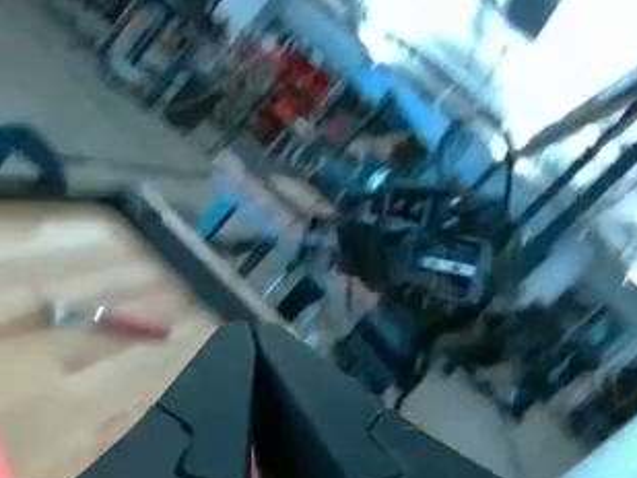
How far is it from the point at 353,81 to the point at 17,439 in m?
4.66

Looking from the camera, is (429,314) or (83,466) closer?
(83,466)

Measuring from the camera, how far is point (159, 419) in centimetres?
6.9

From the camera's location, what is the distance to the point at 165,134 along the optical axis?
5.15 m

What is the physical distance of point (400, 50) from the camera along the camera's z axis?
15.706 feet

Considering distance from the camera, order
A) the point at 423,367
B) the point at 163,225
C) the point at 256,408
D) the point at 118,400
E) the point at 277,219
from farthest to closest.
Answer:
1. the point at 277,219
2. the point at 163,225
3. the point at 423,367
4. the point at 118,400
5. the point at 256,408

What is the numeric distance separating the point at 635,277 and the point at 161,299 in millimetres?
4490

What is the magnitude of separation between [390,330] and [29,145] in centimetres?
44.2

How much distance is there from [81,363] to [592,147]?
390.0 cm

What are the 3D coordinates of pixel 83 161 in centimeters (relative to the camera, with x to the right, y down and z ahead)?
(-136.9, -45.2, 373.0)

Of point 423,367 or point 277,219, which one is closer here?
point 423,367

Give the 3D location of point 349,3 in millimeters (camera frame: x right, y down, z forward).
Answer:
(198, -1648, 4763)

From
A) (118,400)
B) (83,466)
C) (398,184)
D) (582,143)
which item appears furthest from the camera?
(582,143)

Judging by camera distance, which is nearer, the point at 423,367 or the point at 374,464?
the point at 374,464

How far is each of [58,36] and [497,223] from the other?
5.01 meters

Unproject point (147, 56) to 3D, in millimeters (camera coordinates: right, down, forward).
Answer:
(-1285, -1372, 4874)

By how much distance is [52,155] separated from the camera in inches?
26.21

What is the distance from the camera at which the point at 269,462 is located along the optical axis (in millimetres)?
89

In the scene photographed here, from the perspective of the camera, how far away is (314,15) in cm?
480.2

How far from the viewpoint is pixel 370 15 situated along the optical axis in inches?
187.70

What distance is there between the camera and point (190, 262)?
0.83 m

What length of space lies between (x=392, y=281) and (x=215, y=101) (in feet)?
14.97

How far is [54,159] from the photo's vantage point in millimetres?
668
